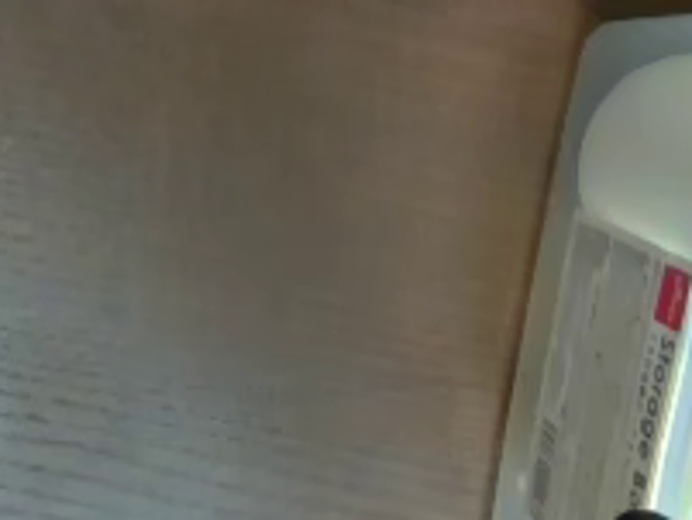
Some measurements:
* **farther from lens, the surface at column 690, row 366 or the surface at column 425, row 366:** the surface at column 425, row 366
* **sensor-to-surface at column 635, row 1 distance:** 30.9 cm
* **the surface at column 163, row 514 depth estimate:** 30.7 cm
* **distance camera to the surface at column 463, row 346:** 32.0 cm
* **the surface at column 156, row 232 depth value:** 28.8 cm
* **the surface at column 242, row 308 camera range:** 29.9 cm
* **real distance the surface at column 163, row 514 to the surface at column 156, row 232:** 7.9 cm
